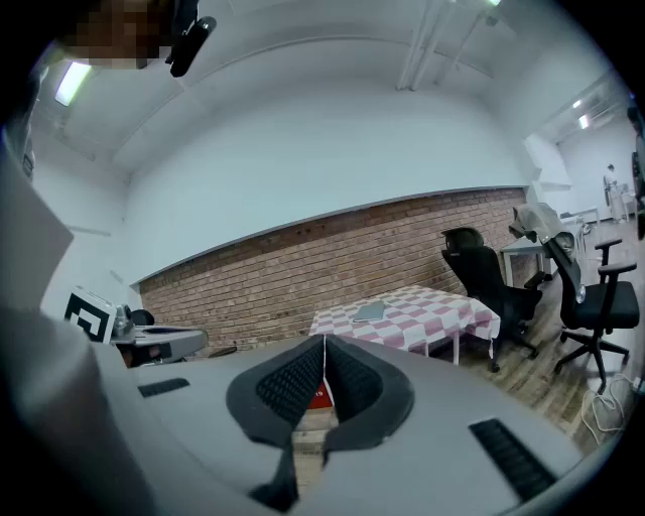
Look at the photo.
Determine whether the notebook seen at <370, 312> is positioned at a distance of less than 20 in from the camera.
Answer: no
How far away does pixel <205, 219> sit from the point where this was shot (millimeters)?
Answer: approximately 1054 mm
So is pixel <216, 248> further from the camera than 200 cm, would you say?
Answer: no
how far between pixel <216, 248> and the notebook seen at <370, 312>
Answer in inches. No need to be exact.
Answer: approximately 48 in
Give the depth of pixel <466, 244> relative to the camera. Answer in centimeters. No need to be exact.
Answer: approximately 74 cm
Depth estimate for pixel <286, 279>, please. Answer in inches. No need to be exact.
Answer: approximately 45 in
